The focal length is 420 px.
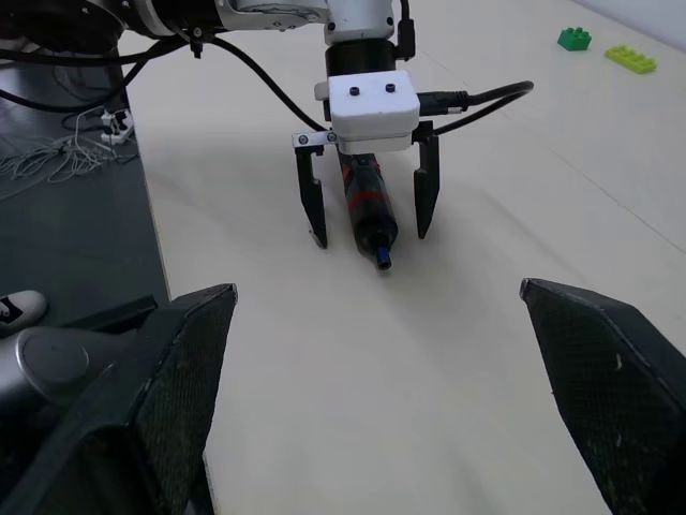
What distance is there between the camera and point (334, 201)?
13.79 inches

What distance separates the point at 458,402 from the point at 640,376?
191 millimetres

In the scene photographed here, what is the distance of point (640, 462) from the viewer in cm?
6.3

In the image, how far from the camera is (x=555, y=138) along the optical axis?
43.9cm

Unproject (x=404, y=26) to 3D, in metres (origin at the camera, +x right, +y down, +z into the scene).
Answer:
(0.043, -0.151, 0.272)

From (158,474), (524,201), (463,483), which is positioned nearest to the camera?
(158,474)

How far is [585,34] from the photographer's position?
0.600m

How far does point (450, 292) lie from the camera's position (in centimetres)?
29.6

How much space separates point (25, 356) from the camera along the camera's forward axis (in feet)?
1.117

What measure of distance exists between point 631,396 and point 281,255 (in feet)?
0.863

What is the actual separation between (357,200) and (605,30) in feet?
2.026

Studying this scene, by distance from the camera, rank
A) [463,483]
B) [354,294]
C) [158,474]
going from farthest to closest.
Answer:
[354,294]
[463,483]
[158,474]

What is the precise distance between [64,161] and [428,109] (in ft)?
6.073

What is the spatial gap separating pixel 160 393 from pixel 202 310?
2.1cm

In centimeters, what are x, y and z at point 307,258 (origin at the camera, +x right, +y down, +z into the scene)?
(-2.3, -0.1, 31.1)

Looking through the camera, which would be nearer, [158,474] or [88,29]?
[158,474]

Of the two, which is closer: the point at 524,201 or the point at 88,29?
the point at 88,29

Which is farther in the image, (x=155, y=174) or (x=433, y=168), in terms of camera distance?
(x=155, y=174)

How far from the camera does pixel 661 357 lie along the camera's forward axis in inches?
2.49

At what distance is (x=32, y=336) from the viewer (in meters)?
0.357

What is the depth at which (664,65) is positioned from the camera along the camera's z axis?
1.908 ft

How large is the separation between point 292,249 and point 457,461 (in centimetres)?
17.7

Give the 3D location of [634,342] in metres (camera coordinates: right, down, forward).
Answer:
(0.047, 0.013, 0.066)
